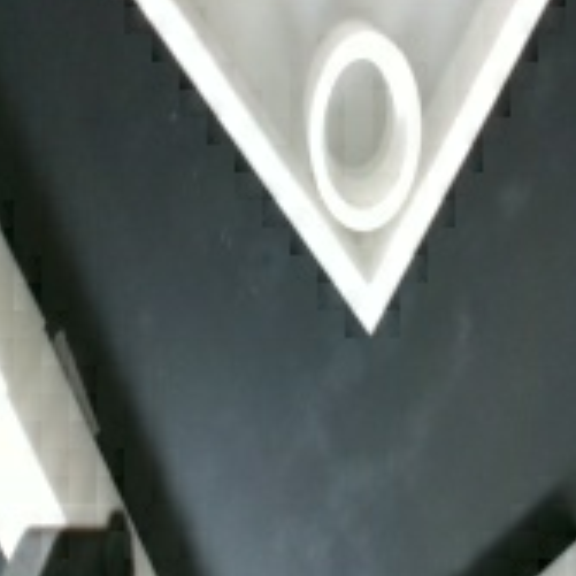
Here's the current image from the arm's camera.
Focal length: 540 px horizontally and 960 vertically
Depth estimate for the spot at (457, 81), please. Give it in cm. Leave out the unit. 16.5
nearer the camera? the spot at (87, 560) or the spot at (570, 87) spot at (87, 560)
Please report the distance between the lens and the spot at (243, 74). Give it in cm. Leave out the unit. 17.5
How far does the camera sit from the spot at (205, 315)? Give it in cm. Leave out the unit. 19.3
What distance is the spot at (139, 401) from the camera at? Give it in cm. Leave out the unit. 19.7
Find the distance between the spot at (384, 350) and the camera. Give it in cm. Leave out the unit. 19.9
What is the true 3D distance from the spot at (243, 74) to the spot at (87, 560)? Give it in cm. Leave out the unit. 11.6
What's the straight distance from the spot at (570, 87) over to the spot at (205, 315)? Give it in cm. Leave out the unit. 13.5
